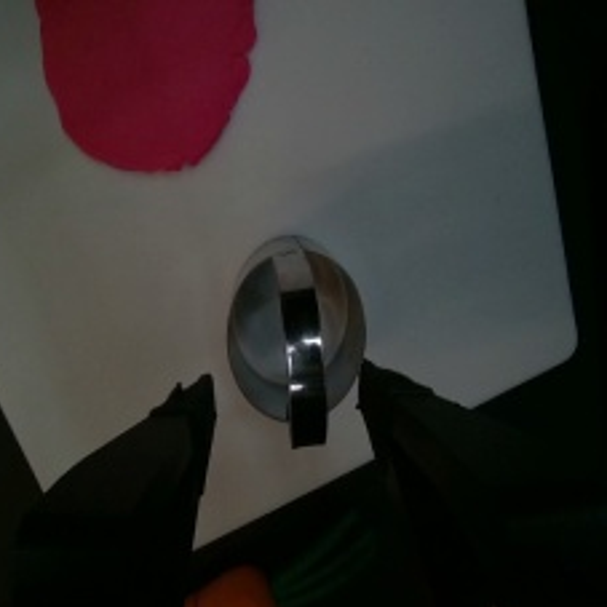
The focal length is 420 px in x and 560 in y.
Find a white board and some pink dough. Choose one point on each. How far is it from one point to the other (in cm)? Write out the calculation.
White board: pixel (431, 161), depth ≈ 17.7 cm
Pink dough: pixel (151, 81), depth ≈ 16.2 cm
Difference across the image ≈ 11.7 cm
Depth difference = 17.7 - 16.2 = 1.5 cm
Straight-line distance = √(difference across the image² + depth difference²) = √(11.7² + 1.5²) = 11.8 cm
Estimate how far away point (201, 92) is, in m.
0.16
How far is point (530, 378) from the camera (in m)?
0.20
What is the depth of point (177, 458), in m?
0.10
